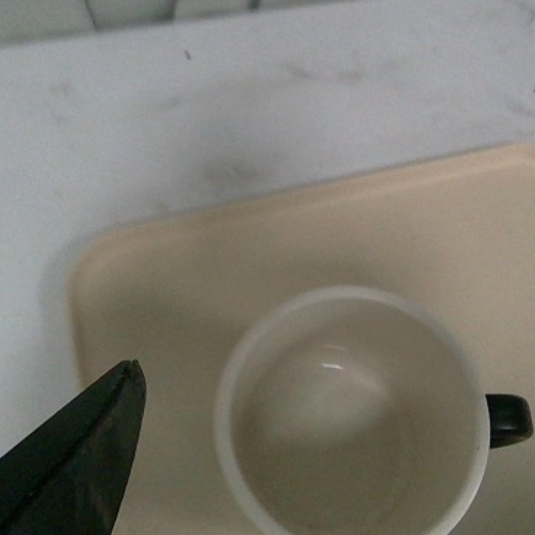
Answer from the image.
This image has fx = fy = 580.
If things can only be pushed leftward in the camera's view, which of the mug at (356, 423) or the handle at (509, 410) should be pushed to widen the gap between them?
the mug
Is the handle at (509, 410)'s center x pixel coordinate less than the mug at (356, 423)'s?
no
